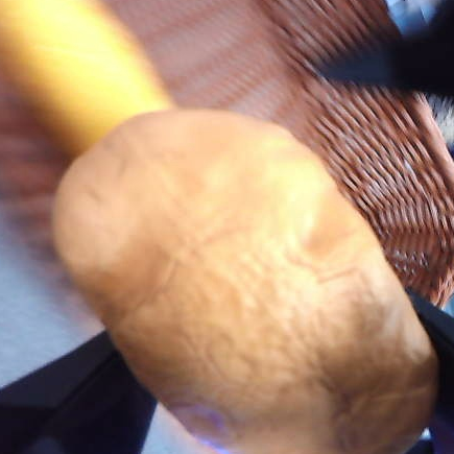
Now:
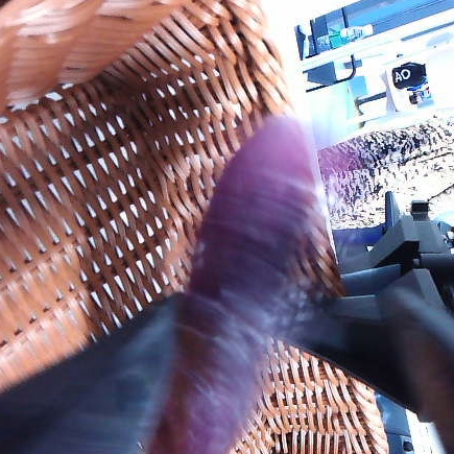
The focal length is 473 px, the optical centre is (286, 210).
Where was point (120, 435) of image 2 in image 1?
on the gripper
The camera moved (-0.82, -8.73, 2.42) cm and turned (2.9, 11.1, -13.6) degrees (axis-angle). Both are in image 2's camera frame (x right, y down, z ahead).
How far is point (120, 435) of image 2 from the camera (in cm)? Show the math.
In image 1: it moves with the camera, so can't triangulate
Depth by eye ~ 5.2 cm
